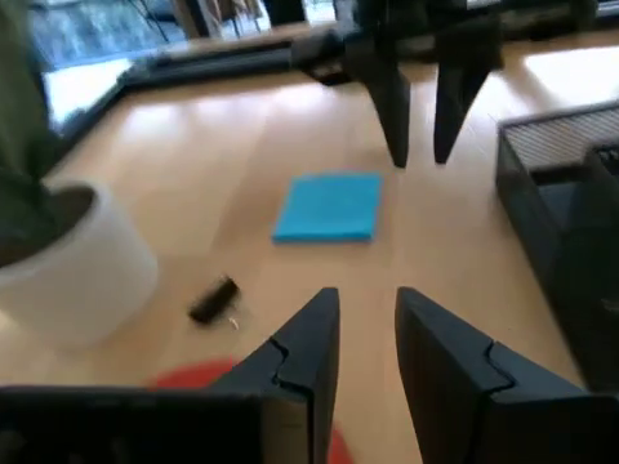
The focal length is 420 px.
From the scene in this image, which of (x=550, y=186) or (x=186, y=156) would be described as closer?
(x=550, y=186)

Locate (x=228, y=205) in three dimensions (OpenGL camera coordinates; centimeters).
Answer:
(-6.9, 2.3, -36.3)

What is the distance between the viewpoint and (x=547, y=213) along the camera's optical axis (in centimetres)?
21.4

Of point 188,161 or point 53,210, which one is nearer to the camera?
point 53,210

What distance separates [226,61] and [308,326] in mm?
569

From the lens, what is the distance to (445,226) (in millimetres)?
289

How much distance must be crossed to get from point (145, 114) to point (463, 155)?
0.408m

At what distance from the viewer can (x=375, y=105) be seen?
278 millimetres

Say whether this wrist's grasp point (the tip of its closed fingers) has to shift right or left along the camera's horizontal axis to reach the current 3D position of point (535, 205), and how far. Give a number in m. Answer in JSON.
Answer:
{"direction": "right", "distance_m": 0.113}

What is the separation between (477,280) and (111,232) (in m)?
0.229

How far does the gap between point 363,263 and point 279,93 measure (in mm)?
303

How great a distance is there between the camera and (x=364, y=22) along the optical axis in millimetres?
272

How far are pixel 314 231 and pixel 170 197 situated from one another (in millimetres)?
158

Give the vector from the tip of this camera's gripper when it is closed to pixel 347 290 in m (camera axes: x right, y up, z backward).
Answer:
(0.010, -0.017, -0.158)

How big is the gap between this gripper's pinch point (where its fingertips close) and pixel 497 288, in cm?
16.6

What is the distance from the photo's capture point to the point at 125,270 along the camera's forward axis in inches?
10.92

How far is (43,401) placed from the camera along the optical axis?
0.035 m

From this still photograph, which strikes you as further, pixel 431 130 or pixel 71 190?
pixel 431 130

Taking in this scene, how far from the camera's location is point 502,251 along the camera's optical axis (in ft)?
0.858

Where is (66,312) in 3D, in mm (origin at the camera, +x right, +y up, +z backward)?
(-149, -49, -260)

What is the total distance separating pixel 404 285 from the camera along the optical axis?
0.853 feet

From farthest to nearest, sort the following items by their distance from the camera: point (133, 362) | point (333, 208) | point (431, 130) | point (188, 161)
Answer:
point (188, 161) > point (431, 130) > point (333, 208) > point (133, 362)

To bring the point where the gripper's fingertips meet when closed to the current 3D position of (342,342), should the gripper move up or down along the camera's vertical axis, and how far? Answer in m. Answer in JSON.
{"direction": "down", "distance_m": 0.044}

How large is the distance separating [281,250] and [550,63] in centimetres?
34.5

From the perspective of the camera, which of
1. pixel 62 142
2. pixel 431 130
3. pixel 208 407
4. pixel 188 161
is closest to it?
pixel 208 407

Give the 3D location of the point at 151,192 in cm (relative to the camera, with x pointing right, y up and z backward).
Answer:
(-15.1, 3.8, -40.6)

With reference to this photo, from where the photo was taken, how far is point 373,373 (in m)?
0.222
